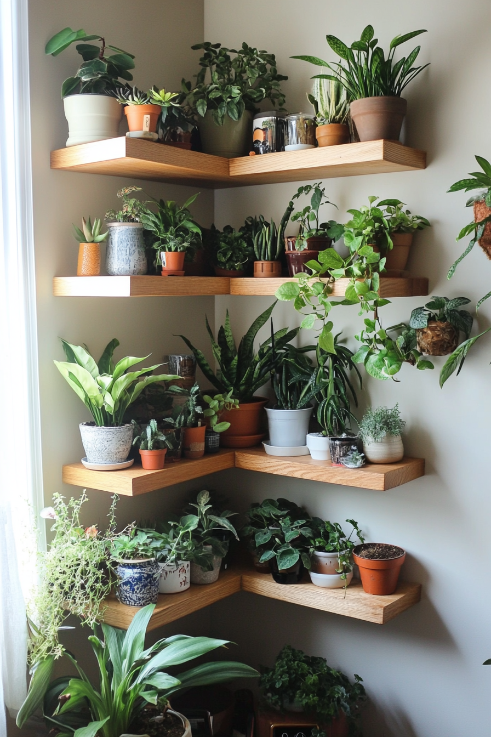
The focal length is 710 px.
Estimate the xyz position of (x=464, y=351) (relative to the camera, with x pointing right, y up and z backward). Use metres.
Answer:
(0.64, 0.05, -2.08)

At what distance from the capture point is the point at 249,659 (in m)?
2.83

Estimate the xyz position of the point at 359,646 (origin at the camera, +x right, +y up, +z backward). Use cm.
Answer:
(41, -99, -254)

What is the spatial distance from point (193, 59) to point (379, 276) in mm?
1221

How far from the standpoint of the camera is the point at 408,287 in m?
2.20

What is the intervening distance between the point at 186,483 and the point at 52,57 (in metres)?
1.57

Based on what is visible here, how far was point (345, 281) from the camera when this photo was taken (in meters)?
2.14

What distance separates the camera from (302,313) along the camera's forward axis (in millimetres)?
2580

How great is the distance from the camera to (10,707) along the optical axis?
201 centimetres

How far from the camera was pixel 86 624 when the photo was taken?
2.30 meters

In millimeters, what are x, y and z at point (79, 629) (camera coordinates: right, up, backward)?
(-539, -845, -2316)

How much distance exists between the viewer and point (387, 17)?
230cm

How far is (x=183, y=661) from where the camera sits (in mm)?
1924

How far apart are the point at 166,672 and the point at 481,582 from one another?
3.83 ft

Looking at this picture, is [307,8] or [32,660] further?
[307,8]

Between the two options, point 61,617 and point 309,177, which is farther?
point 309,177

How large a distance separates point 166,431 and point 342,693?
102cm

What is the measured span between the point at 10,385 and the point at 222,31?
1598 millimetres

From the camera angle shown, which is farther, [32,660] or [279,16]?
[279,16]

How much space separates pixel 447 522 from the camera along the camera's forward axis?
2.32 metres

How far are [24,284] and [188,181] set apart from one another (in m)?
0.77
